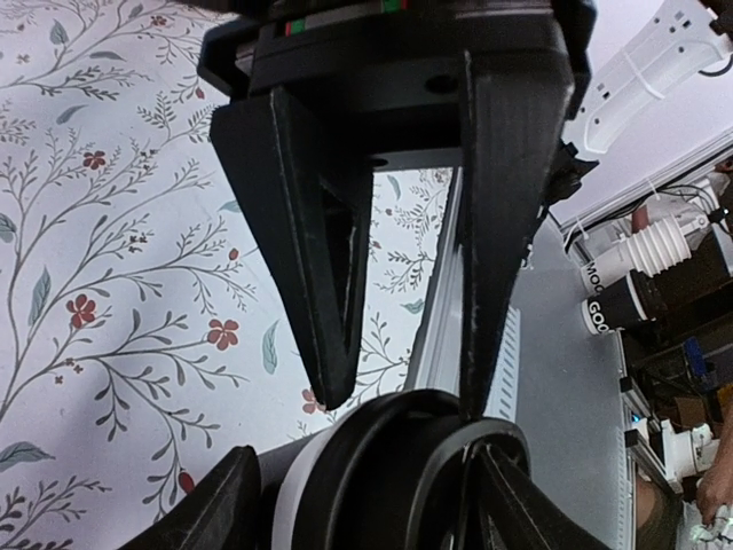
The distance between the lens and the spot at [509, 500] is 2.6 in.
The spot at [657, 167] appears at a camera distance of 21.1 in.
From the viewpoint of this photo, the spot at [101, 470] is 4.9 in away.
Looking at the spot at [118, 322] and the spot at [693, 267], the camera sits closer to the spot at [118, 322].
The distance from the spot at [241, 465] to the spot at [290, 158] is 2.8 in.
The camera depth at the spot at [241, 465] is 3.2 in.
